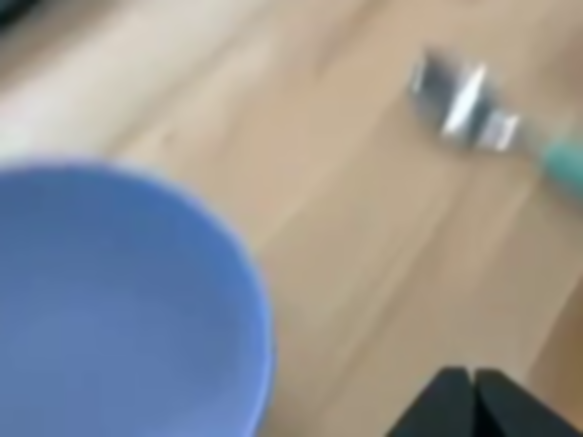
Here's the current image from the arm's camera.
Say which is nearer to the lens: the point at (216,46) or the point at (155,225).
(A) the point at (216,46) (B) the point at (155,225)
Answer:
(B)
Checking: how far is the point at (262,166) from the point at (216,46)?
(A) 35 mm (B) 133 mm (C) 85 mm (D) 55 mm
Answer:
(C)
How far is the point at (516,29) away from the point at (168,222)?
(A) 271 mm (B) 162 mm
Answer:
(A)
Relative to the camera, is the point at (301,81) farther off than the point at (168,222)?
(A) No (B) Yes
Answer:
(B)
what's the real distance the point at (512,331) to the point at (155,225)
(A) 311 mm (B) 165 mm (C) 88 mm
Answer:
(B)
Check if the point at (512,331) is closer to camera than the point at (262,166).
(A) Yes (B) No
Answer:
(A)
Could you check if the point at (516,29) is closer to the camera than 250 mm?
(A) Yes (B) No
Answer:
(B)
